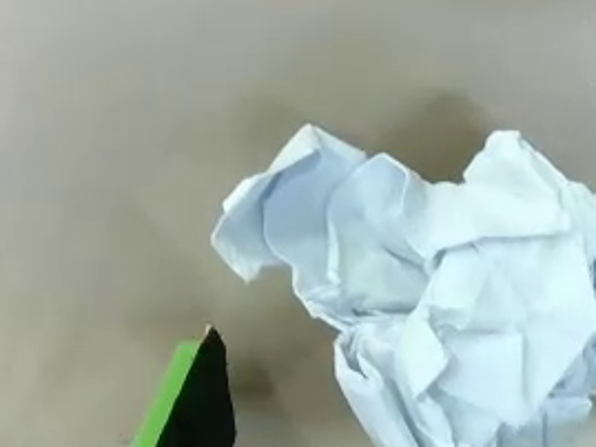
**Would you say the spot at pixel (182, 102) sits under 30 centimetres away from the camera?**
yep

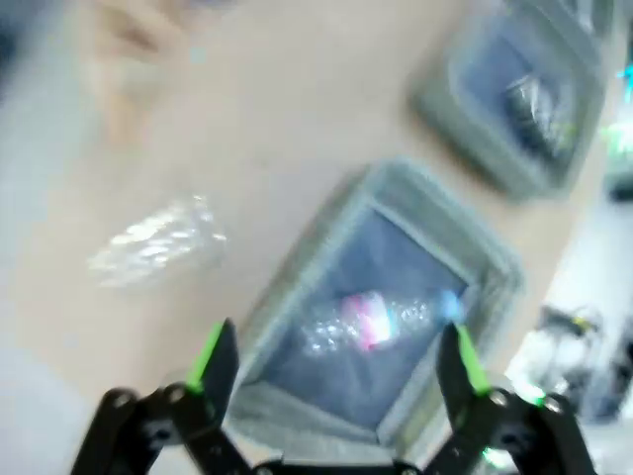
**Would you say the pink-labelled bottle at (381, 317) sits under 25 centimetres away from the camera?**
nope

